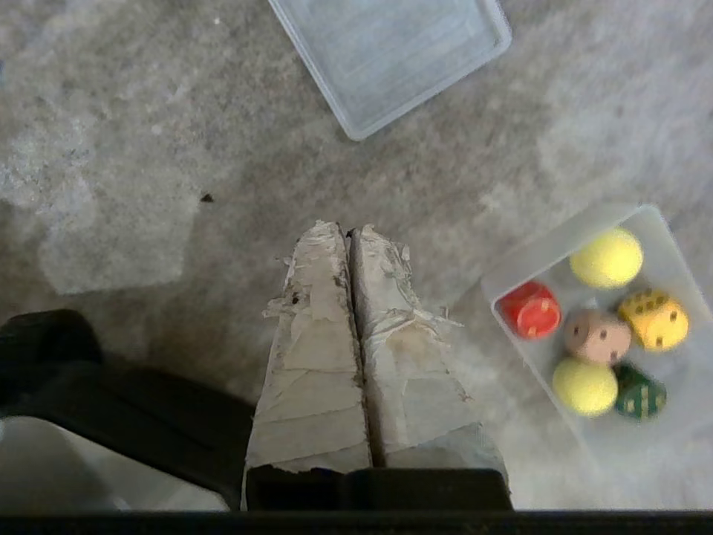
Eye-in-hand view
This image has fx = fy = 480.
[INFO] the red die at pixel <529, 307> grasp width: 5.3 cm
[INFO] the green die at pixel <641, 400> width across: 4.8 cm
